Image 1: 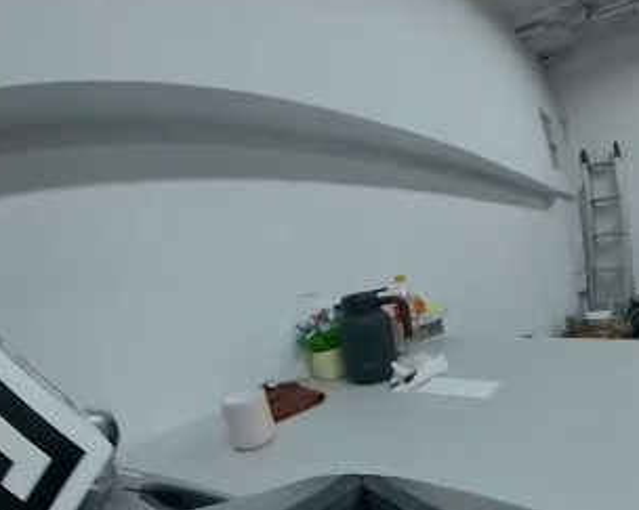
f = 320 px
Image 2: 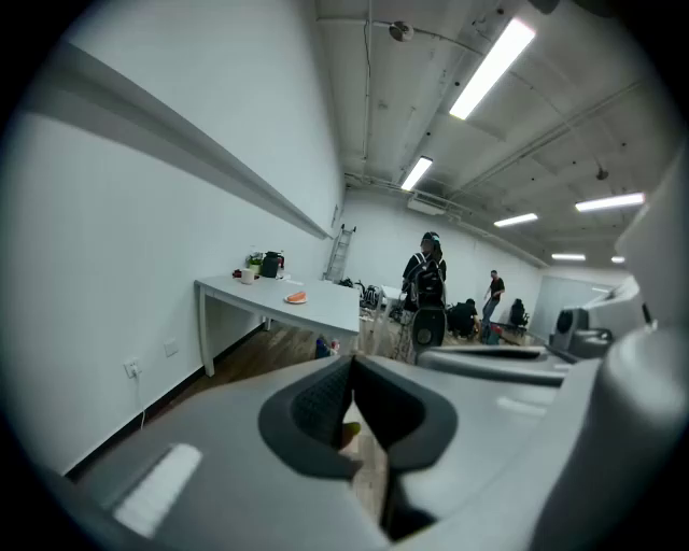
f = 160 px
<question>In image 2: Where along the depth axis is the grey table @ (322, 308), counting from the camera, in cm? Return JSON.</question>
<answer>{"value_cm": 92.0}</answer>
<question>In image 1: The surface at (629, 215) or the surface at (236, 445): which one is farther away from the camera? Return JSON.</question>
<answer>{"value": "surface at (629, 215)"}</answer>
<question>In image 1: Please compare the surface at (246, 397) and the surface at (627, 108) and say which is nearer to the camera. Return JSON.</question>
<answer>{"value": "surface at (246, 397)"}</answer>
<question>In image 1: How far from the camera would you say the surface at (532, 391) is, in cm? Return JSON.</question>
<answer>{"value_cm": 45.2}</answer>
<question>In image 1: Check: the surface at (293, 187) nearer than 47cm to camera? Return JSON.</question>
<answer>{"value": false}</answer>
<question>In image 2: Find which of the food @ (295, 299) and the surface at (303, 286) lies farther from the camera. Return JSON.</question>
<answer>{"value": "surface at (303, 286)"}</answer>
